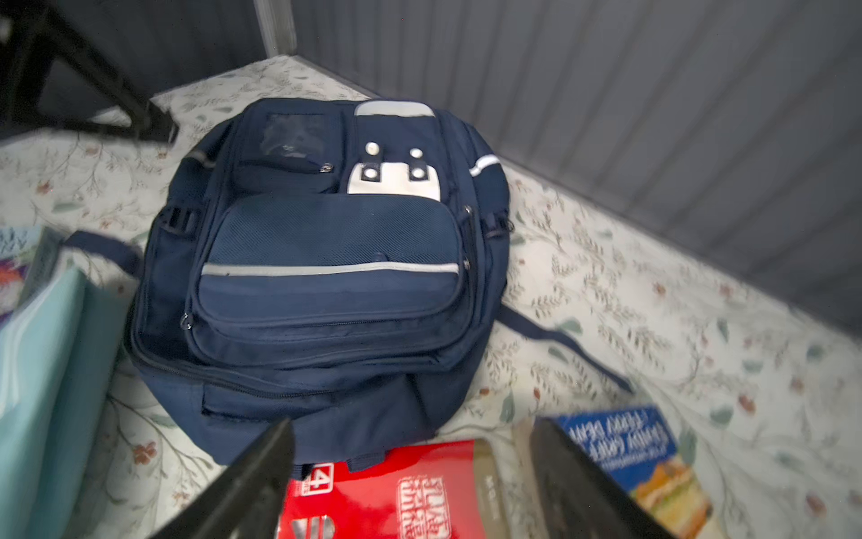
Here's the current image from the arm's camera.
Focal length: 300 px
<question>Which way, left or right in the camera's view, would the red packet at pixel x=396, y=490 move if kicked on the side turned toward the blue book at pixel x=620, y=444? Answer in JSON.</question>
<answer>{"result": "left"}</answer>
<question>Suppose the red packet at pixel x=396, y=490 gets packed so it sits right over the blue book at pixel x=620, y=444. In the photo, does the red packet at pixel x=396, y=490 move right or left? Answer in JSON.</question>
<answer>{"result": "right"}</answer>
